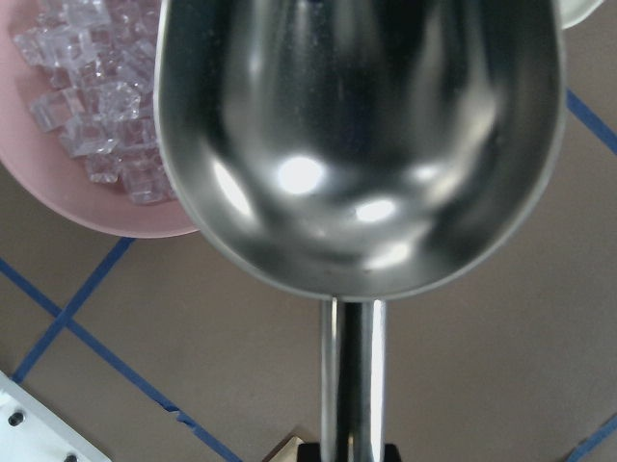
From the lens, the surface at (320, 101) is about 13.2 centimeters away.
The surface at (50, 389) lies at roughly 39.3 centimeters from the camera.
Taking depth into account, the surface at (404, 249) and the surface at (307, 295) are 3.2 centimeters apart.
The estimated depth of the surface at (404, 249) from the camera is 12.4 centimeters.
